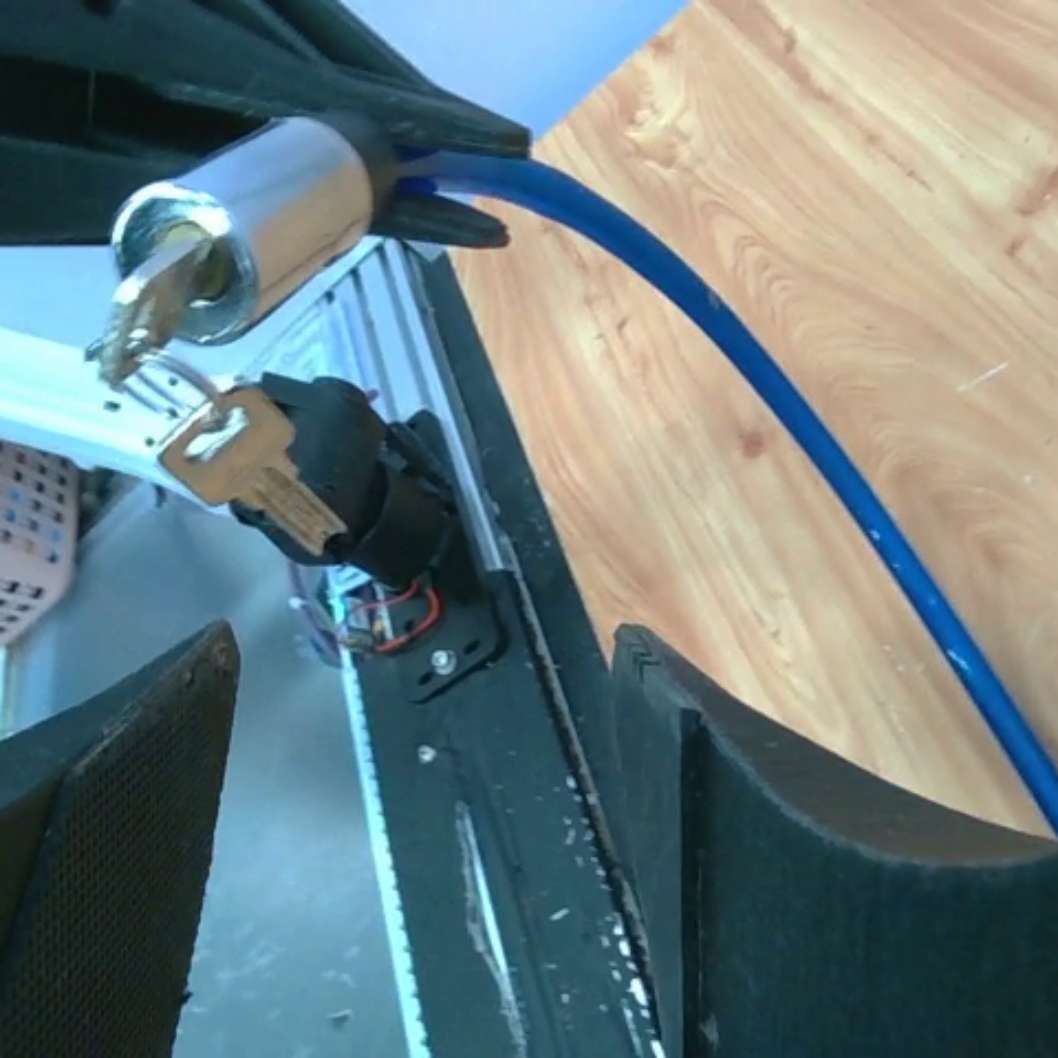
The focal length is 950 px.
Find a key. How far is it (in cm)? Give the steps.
Position in the image: (243, 472)
Opposite edges: (202, 416), (326, 541)
Apparent size = sqrt((326 - 202)**2 + (541 - 416)**2) = 176 px
Physical size ~ 8.7 cm
Depth = focal length * physical size / apparent size = 950 * 8.7 / 176 = 47.0 cm
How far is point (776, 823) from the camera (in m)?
0.075
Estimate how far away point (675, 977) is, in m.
0.107
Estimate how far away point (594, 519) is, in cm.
51.8
